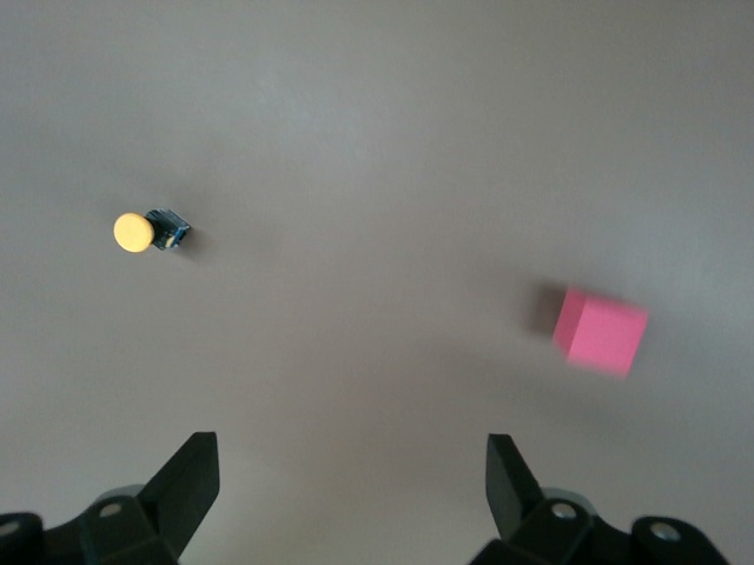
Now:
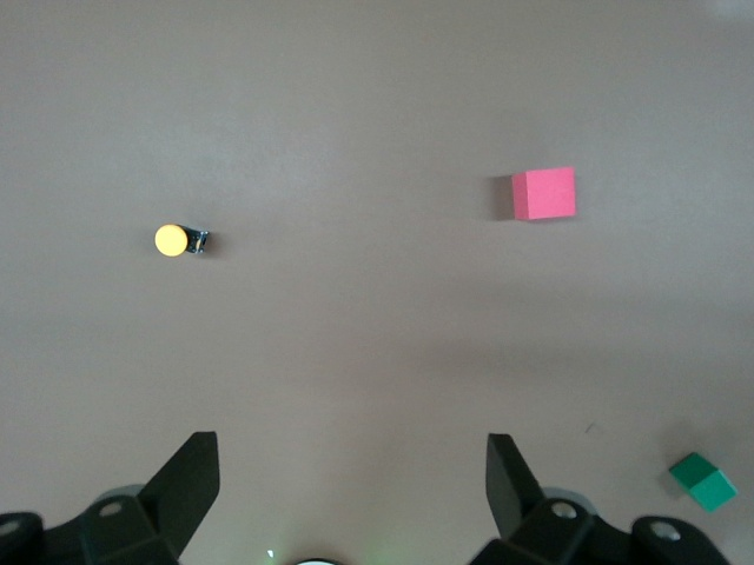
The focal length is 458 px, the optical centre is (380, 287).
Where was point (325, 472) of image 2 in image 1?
[241, 524]
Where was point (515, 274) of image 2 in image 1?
[528, 399]
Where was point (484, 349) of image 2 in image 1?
[461, 466]
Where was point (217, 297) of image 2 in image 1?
[179, 301]
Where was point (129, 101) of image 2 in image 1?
[142, 42]
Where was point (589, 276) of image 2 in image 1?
[616, 432]
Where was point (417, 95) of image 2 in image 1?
[488, 150]
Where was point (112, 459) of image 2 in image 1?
[21, 427]
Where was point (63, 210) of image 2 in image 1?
[35, 143]
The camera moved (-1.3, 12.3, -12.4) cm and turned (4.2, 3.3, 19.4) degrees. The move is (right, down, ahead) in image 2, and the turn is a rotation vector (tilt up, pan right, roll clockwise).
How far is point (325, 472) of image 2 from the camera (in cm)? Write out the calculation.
Same point in image 1: (241, 524)
Lens distortion: small
Without the rotation = (241, 524) rotated by (-4.2, -3.3, -19.4) degrees = (304, 612)
Shift in y = 612 − 472 = 140 px
Pixels from centre = 612 − 287 = 325 px
Depth = (focal length × move down − pixels from centre × move ahead) ÷ shift = (458 × 12.3 − 325 × (-12.4)) ÷ 140 = (5633.4 − (-4030)) ÷ 140 = 9663.4 ÷ 140 = 69.0 cm
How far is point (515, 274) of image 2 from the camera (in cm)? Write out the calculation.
Same point in image 1: (528, 399)
Lens distortion: small
Without the rotation = (528, 399) rotated by (-4.2, -3.3, -19.4) degrees = (536, 381)
Shift in y = 381 − 274 = 107 px
Pixels from centre = 381 − 287 = 94 px
Depth = (focal length × move down − pixels from centre × move ahead) ÷ shift = (458 × 12.3 − 94 × (-12.4)) ÷ 107 = (5633.4 − (-1165.6)) ÷ 107 = 6799 ÷ 107 = 63.5 cm
